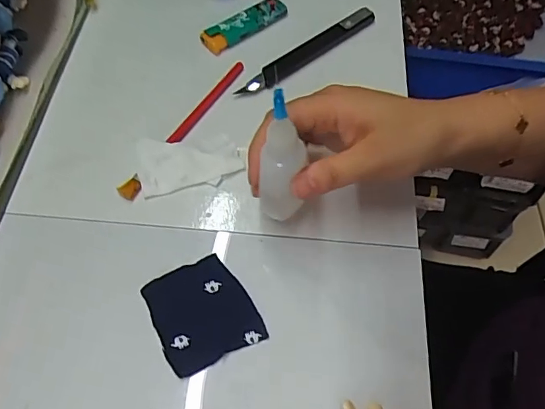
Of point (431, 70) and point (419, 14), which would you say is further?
point (419, 14)

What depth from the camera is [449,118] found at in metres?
0.279

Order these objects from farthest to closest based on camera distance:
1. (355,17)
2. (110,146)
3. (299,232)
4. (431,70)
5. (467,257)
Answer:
1. (467,257)
2. (431,70)
3. (355,17)
4. (110,146)
5. (299,232)

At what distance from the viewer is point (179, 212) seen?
0.320 m

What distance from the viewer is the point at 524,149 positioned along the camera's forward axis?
299 millimetres

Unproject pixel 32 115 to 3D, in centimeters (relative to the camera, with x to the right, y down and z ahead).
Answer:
(-17.4, -6.4, 35.1)

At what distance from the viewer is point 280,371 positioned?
271 mm

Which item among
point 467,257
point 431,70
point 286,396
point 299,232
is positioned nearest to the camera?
point 286,396

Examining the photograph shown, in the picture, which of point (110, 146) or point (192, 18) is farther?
point (192, 18)

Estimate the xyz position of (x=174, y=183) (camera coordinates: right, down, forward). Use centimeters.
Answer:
(-6.6, -1.4, 32.8)

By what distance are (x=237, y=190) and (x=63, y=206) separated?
4.60 inches

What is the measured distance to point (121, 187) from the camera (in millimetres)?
323

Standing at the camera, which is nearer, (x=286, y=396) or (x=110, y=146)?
(x=286, y=396)

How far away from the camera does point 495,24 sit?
1027 millimetres

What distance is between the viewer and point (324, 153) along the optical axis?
0.332m

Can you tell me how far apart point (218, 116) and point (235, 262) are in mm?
116

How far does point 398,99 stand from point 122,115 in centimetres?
21.4

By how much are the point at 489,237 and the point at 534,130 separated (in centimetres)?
85.3

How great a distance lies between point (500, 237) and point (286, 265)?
90.5cm

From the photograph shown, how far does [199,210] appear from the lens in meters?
0.322

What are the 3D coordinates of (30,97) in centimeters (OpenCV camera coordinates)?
(-17.6, -7.8, 35.3)

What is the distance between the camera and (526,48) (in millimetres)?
985

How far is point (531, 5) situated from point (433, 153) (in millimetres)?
1003
